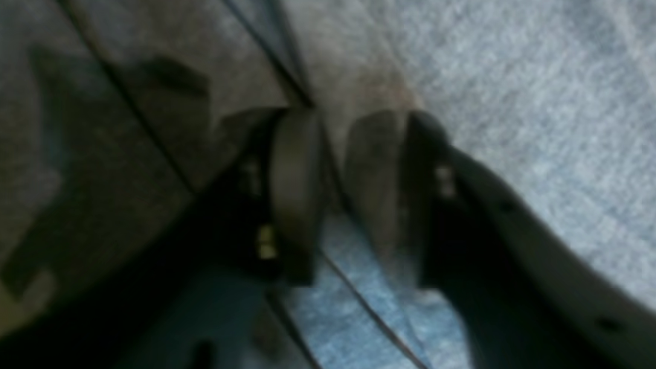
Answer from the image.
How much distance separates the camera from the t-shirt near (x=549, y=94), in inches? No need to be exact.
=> around 5 in
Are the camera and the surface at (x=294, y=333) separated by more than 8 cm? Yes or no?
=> yes
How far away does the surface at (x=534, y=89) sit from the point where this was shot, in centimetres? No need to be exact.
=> around 13 cm
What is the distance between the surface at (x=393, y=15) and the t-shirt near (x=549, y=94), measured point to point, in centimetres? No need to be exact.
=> around 6 cm
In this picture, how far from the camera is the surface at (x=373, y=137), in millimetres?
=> around 113 mm
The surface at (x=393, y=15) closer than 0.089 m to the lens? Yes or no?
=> no
